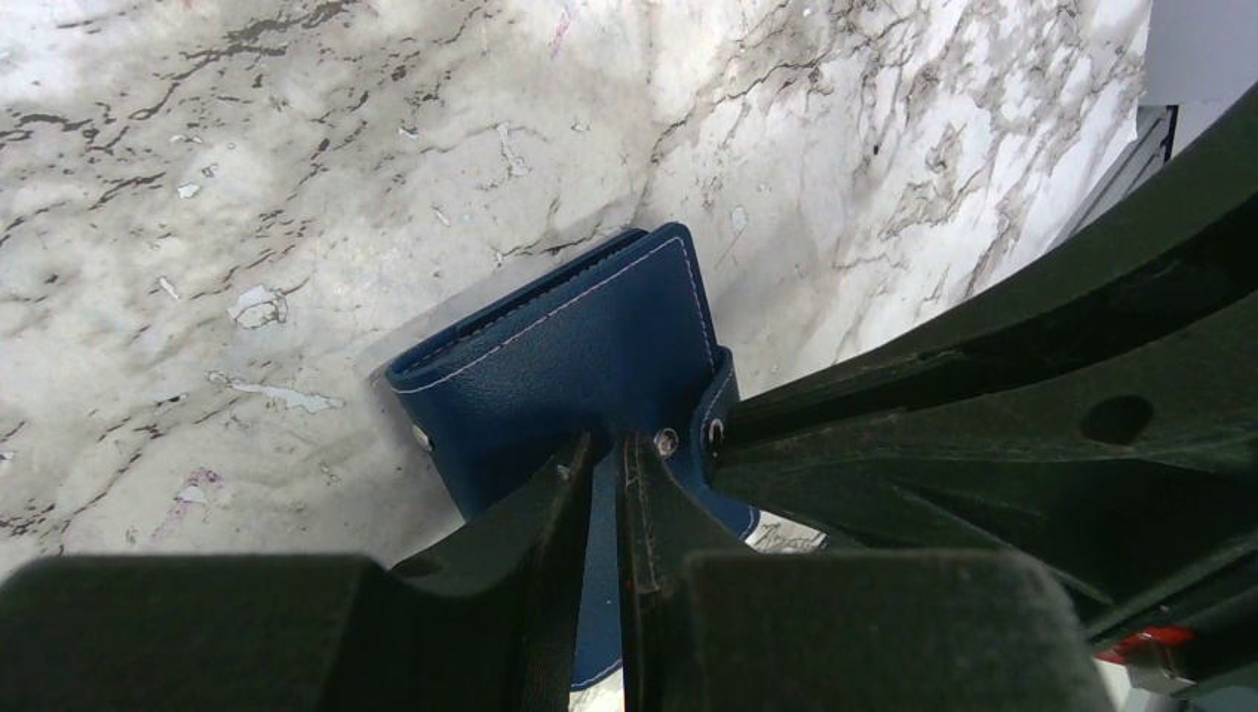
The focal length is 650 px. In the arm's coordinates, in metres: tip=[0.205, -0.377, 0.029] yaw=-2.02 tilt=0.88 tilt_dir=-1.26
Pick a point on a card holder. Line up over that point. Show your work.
Card holder: at (579, 347)
Going straight down, the gripper lands at: (553, 418)
Error right in the picture ≈ -0.004 m
Error up in the picture ≈ 0.024 m
Picture right, in the arm's axes = (cos(yaw), sin(yaw)) = (cos(-2.02), sin(-2.02)) = (-0.434, -0.901)
Picture up, in the arm's axes = (-sin(yaw), cos(yaw)) = (0.901, -0.434)
Move = error right · picture right + error up · picture up = -0.004 · (-0.434, -0.901) + 0.024 · (0.901, -0.434) = (0.023, -0.007) m
Target = tip + move = (0.205, -0.377) + (0.023, -0.007) = (0.228, -0.384) m
Length of the move = √(0.023² + (-0.007)²) = 0.024 m
Lined up already (within 0.02 m)? 0.024 ≥ 0.02, so no
